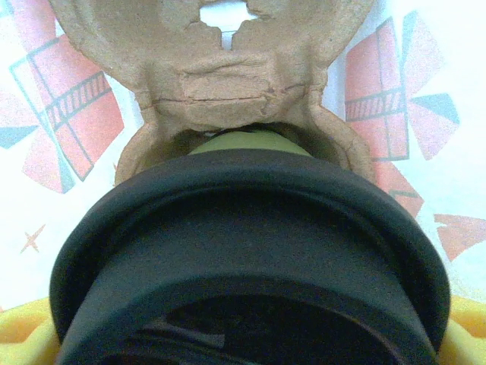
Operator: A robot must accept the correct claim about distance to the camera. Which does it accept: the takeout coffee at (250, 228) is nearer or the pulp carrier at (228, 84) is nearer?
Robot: the takeout coffee is nearer
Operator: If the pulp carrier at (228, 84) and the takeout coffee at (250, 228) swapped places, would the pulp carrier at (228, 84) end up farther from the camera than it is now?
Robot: no
